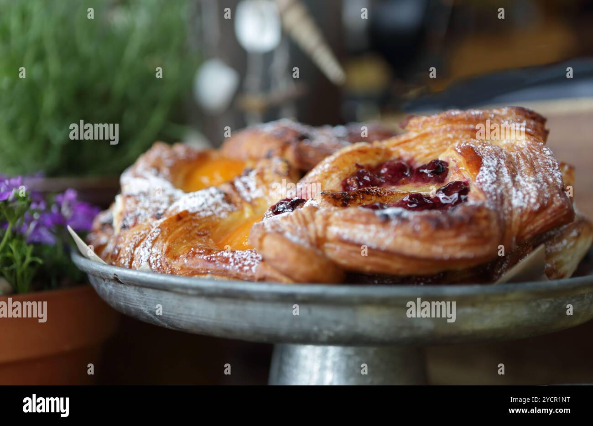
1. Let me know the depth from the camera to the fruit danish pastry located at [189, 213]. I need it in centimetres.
31.8
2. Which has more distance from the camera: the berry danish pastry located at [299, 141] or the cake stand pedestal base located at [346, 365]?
berry danish pastry
